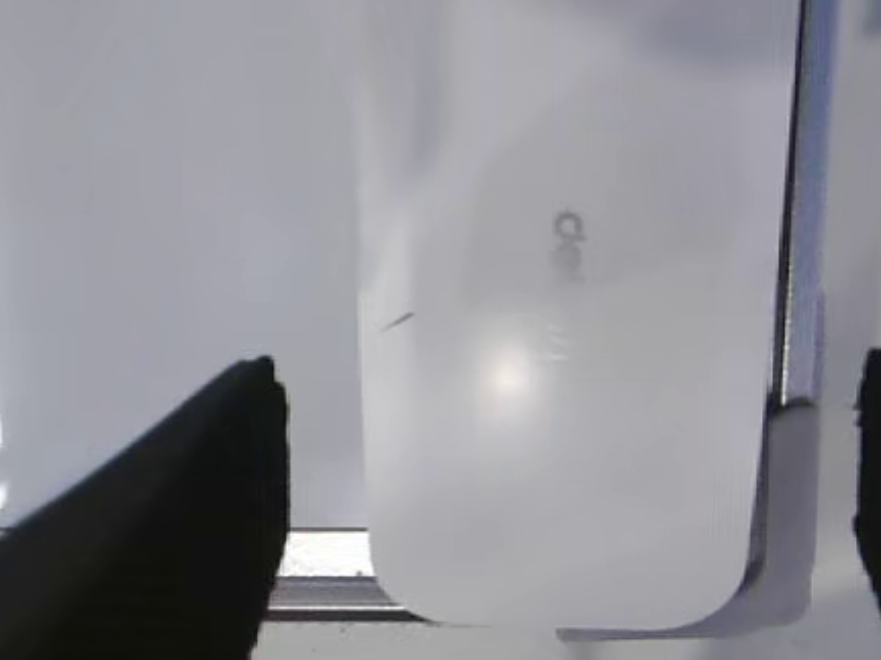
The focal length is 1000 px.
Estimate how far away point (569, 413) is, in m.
0.15
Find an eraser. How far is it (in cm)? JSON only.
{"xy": [571, 195], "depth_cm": 13.8}
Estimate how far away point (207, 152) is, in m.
0.18
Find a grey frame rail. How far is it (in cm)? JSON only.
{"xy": [818, 64], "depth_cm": 16.9}
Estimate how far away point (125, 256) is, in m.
0.18
